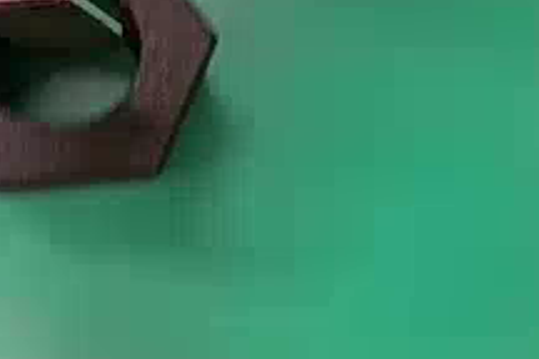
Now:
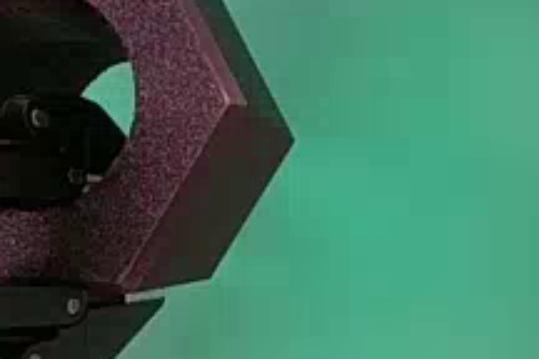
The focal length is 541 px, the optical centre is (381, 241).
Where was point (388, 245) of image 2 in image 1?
[490, 260]
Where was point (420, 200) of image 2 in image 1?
[521, 207]
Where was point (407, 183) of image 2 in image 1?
[506, 188]
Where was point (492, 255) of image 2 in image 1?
out of view
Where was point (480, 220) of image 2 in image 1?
out of view
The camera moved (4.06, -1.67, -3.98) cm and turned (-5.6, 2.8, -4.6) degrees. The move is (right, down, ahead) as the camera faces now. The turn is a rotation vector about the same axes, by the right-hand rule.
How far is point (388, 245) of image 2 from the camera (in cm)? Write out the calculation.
Same point in image 1: (490, 260)
Lens distortion: small
With the camera's turn undone = (490, 260) rotated by (5.6, -2.8, 4.6) degrees = (463, 215)
Shift in x = 463 − 388 = 75 px
Pixels from centre = 463 − 381 = 82 px
Depth = (focal length × move right − pixels from centre × move ahead) ÷ shift = (541 × 4.06 − 82 × (-3.98)) ÷ 75 = (2196.46 − (-326.36)) ÷ 75 = 2522.82 ÷ 75 = 33.6 cm
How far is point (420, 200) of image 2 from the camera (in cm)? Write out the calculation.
Same point in image 1: (521, 207)
Lens distortion: small
With the camera's turn undone = (521, 207) rotated by (5.6, -2.8, 4.6) degrees = (499, 164)
Shift in x = 499 − 420 = 79 px
Pixels from centre = 499 − 381 = 118 px
Depth = (focal length × move right − pixels from centre × move ahead) ÷ shift = (541 × 4.06 − 118 × (-3.98)) ÷ 79 = (2196.46 − (-469.64)) ÷ 79 = 2666.1 ÷ 79 = 33.7 cm
